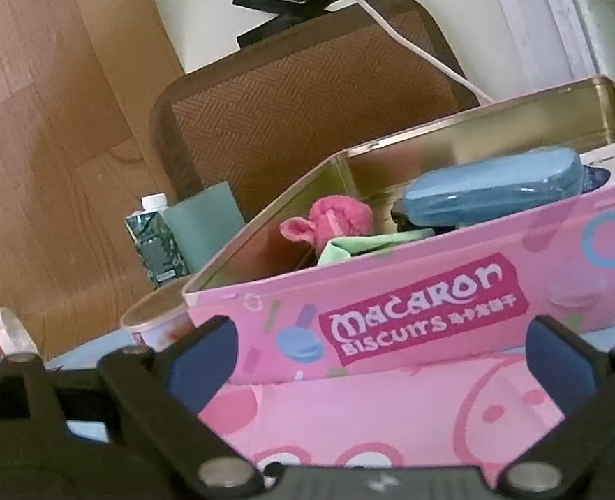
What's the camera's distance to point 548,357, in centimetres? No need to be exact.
around 10 centimetres
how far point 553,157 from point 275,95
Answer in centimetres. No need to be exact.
around 34 centimetres
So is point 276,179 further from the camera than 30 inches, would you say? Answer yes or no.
no
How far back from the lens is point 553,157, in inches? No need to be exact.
around 12 inches
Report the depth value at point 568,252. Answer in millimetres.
around 205 millimetres
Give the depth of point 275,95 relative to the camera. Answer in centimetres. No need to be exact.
around 57 centimetres
